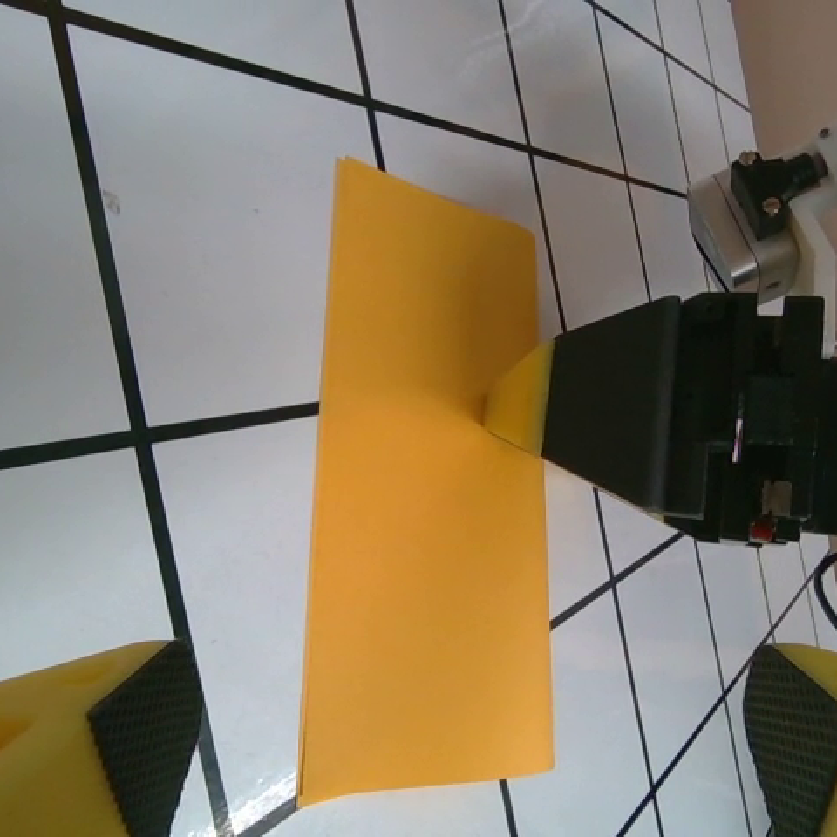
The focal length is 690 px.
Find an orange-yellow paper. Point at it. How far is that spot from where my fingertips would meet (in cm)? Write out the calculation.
Where the fingertips would meet: at (472, 673), depth ≈ 9.4 cm
Orange-yellow paper: at (428, 644), depth ≈ 22.2 cm
Ahead = object depth − fingertip depth = 22.2 − 9.4 = 12.8 cm
Right of the fingertips ≈ -1.2 cm
Down from the fingertips ≈ 3.7 cm
Total distance = √(ahead² + right² + down²) = √(12.8² + (-1.2)² + 3.7²) = 13.4 cm
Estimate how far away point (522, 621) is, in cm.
26.0
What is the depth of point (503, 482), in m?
0.263
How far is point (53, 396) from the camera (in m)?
0.147
